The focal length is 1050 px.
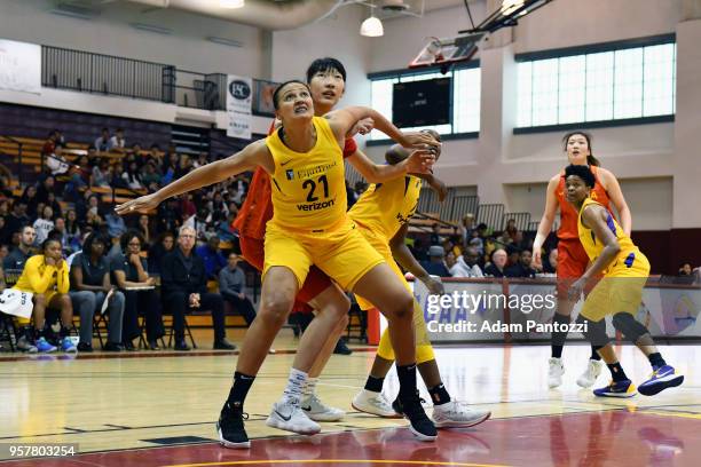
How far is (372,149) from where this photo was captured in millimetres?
30703

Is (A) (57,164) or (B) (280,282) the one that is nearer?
(B) (280,282)

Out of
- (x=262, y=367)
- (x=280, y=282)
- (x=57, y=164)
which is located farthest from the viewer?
(x=57, y=164)

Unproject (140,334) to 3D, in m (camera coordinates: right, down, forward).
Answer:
(-2.64, 1.27, 13.14)

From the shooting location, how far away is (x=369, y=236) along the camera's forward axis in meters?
6.10

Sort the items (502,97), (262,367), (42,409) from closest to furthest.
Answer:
(42,409)
(262,367)
(502,97)

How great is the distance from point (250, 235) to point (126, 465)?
67.4 inches

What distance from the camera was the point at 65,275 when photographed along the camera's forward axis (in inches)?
484

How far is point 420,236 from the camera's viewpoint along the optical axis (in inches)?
984

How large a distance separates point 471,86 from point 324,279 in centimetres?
2393

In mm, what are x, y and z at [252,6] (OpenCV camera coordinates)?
(-2454, -5696, 26203)

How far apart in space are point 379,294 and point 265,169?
33.1 inches

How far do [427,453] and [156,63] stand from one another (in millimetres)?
23019

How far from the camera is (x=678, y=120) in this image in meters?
24.5

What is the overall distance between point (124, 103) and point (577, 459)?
22.2 m

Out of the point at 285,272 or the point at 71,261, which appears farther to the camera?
the point at 71,261

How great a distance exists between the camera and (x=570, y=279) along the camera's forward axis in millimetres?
8094

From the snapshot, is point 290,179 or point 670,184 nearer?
point 290,179

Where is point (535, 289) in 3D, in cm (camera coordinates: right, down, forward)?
(262, 79, 1480)

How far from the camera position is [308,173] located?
5.11 m

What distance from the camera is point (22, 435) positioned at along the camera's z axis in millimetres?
5145

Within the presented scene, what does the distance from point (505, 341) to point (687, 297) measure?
2.88 metres

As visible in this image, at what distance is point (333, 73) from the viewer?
18.8ft
